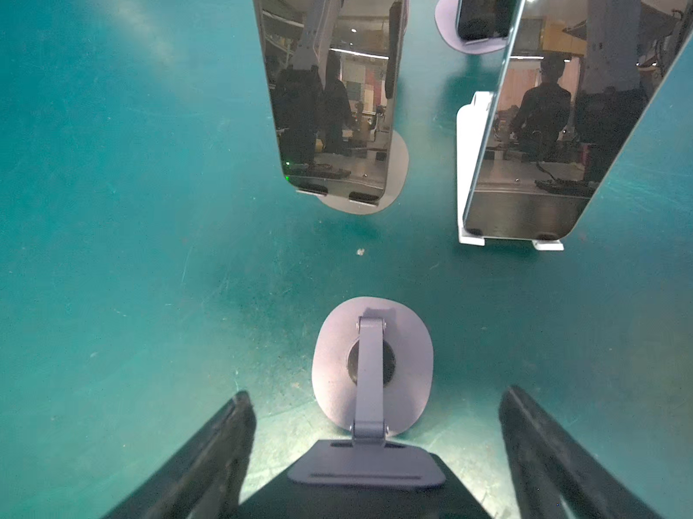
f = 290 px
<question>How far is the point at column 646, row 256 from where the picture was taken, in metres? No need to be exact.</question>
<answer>0.19 m.</answer>
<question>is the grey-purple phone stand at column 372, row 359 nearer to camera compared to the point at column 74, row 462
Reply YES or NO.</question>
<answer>YES.</answer>
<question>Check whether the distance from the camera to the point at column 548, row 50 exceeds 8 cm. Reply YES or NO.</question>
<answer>YES.</answer>
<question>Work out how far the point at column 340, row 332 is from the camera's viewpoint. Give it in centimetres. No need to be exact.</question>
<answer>22 cm.</answer>
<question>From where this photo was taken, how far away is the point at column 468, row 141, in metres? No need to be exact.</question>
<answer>0.22 m.</answer>
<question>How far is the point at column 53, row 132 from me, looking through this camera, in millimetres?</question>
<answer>302 mm.</answer>
